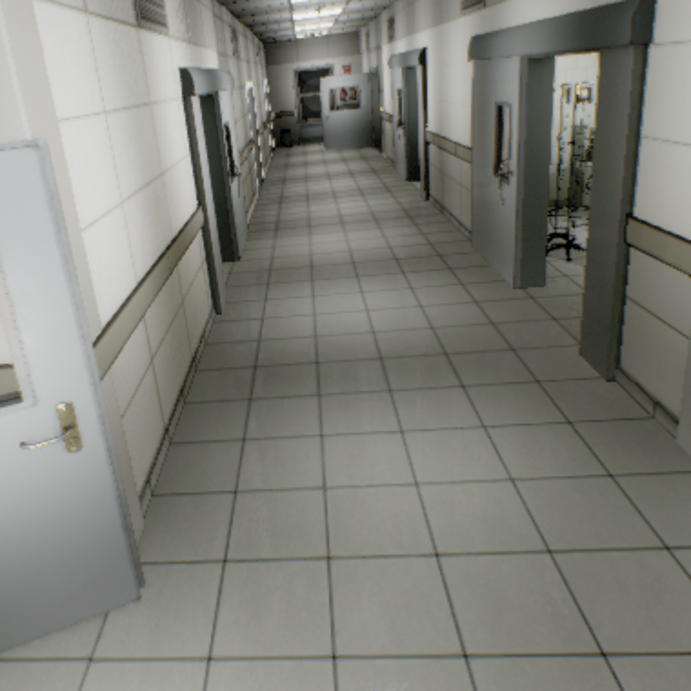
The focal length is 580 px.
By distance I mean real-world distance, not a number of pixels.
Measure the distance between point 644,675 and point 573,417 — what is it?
1696mm

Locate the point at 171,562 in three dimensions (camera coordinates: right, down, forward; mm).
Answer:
(-869, 1052, 2897)

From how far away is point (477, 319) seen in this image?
210 inches

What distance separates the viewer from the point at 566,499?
3286 millimetres

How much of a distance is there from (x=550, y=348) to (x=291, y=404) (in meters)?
2.05

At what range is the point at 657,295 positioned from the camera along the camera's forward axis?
12.1ft

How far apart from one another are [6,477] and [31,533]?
288 mm

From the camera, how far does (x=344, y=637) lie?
256 cm

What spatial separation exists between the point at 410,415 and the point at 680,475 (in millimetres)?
1432

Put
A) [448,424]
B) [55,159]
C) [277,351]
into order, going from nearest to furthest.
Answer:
[55,159]
[448,424]
[277,351]

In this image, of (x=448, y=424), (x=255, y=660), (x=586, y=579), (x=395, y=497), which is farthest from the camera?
(x=448, y=424)

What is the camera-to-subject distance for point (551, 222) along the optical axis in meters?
7.99

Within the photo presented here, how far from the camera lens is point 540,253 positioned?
19.0 feet

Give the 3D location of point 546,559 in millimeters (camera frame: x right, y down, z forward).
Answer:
(863, 931, 2934)

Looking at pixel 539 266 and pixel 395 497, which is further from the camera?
pixel 539 266

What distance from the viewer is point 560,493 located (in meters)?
3.32

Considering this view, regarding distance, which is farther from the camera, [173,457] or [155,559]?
[173,457]

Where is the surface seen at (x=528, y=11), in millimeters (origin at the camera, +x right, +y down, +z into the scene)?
(1507, -2817, 4892)

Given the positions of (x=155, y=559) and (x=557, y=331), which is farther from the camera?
(x=557, y=331)

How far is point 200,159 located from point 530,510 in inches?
152

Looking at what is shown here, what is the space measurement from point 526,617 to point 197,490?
5.71 feet

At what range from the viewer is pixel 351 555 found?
9.66 feet

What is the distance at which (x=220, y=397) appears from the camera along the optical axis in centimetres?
429
